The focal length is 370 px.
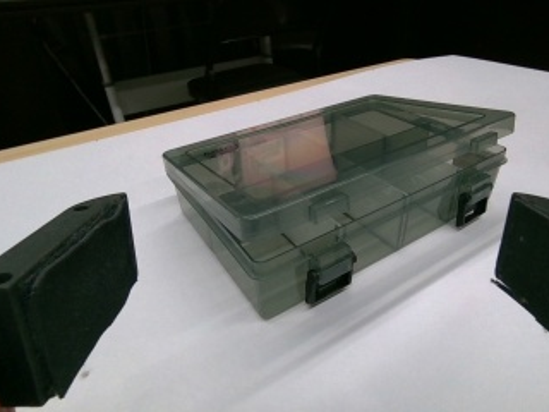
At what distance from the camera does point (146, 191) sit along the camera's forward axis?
311mm

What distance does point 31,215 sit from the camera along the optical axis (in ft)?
0.951

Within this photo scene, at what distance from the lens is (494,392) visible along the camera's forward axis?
152 millimetres

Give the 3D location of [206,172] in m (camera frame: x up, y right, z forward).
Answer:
(0.024, -0.047, 0.265)

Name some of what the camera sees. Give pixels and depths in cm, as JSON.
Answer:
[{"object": "box", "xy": [338, 194], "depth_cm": 17.6}]

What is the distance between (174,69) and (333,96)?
140.4 centimetres

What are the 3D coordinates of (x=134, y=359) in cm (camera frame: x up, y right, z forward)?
(-7.3, -6.6, 17.8)

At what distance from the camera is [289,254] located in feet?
0.571

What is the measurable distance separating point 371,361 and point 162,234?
6.33 inches

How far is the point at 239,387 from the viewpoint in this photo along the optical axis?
0.535ft

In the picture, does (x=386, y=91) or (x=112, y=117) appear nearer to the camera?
(x=386, y=91)

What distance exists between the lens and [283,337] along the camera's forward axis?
0.183m

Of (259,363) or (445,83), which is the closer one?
(259,363)

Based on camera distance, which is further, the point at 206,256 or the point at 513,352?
the point at 206,256

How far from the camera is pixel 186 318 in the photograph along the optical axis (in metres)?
0.197

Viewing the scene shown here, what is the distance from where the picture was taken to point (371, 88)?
1.645 feet

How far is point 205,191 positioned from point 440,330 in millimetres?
137

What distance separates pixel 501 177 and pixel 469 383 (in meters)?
0.197
